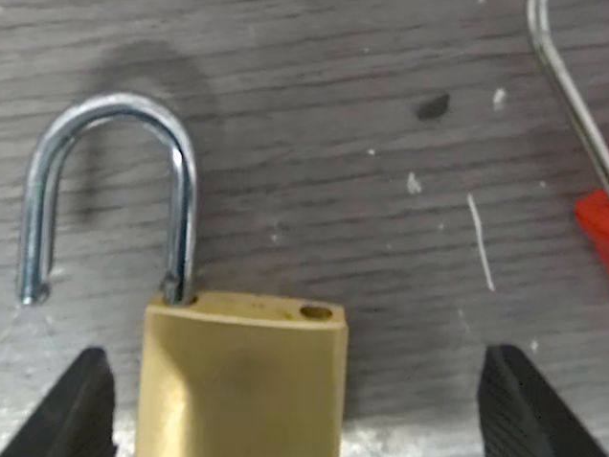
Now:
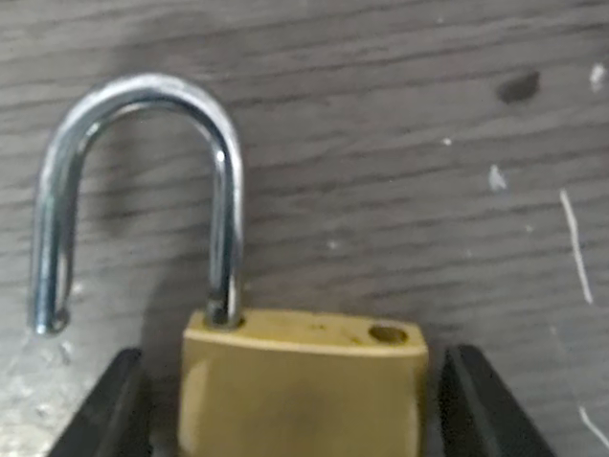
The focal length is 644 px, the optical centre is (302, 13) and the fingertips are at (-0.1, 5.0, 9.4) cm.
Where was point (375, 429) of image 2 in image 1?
[303, 391]
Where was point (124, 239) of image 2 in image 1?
[99, 231]
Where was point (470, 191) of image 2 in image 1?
[391, 193]
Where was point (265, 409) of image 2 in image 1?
[211, 372]
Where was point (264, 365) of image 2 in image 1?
[211, 335]
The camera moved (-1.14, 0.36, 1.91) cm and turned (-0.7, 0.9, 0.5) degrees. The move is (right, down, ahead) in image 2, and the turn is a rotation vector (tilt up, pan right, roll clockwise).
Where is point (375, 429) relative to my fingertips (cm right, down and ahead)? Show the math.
In image 1: (303, 391)
Lens distortion: small
With the camera's turn undone = (303, 391) rotated by (0.7, -0.9, -0.5) degrees = (296, 381)
Parallax in x = 296 − 375 = -79 px
Pixels from centre = 296 − 302 = -6 px
Depth = (focal length × move right − pixels from centre × move ahead) / parallax = (644 × (-1.14) − (-6) × 1.91) / (-79) = (-734.16 − (-11.46)) / (-79) = -722.7 / (-79) = 9.1 cm
Right of the camera ≈ 1.1 cm
Down from the camera ≈ 5.5 cm
From the fingertips = (right, down, depth) − fingertips = (1.1, 5.5, 9.1) − (-0.1, 5.0, 9.4) = (1.2, 0.5, -0.3) cm
Between the fingers? yes
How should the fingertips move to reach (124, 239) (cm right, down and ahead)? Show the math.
In image 1: (99, 231)
Lens distortion: small
With the camera's turn undone = (99, 231) rotated by (0.7, -0.9, -0.5) degrees = (91, 225)
Parallax in x = 91 − 124 = -33 px
Pixels from centre = 91 − 302 = -211 px
Depth = (focal length × move right − pixels from centre × move ahead) / parallax = (644 × (-1.14) − (-211) × 1.91) / (-33) = (-734.16 − (-403.01)) / (-33) = -331.15 / (-33) = 10.0 cm
Right of the camera ≈ -2.7 cm
Down from the camera ≈ 3.3 cm
From the fingertips = (right, down, depth) − fingertips = (-2.7, 3.3, 10.0) − (-0.1, 5.0, 9.4) = (-2.6, -1.7, 0.6) cm
Between the fingers? maybe
